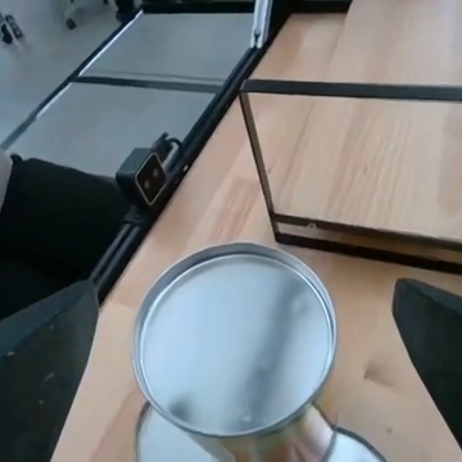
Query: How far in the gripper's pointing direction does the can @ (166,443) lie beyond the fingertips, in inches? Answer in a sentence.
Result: The can @ (166,443) lies ahead of the gripper tips, along the gripper axis, by 4 inches.
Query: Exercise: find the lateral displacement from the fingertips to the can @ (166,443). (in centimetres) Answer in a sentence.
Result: With respect to the gripper tips, the lateral displacement of the can @ (166,443) is 4 centimetres to the left.
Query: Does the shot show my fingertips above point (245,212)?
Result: No.
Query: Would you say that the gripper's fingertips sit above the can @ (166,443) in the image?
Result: Yes.
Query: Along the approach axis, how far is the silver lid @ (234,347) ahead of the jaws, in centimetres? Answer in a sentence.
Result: The remaining forward travel before the fingers are even with the silver lid @ (234,347) is 2 centimetres.
